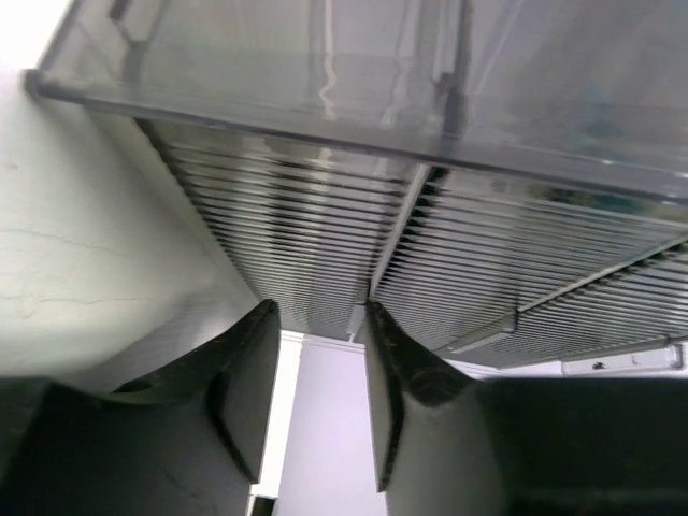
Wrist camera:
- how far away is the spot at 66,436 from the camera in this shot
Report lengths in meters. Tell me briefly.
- 0.039 meters.
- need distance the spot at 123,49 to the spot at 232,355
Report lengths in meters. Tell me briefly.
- Looks like 0.061 meters.
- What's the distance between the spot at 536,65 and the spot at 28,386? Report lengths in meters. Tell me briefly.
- Roughly 0.081 meters.
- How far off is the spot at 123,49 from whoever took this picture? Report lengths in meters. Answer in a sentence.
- It's roughly 0.066 meters from the lens.
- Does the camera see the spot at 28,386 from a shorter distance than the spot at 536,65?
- yep
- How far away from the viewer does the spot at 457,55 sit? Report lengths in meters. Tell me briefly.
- Roughly 0.070 meters from the viewpoint.
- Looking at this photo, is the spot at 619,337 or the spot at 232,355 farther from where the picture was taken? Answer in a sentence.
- The spot at 619,337 is farther.
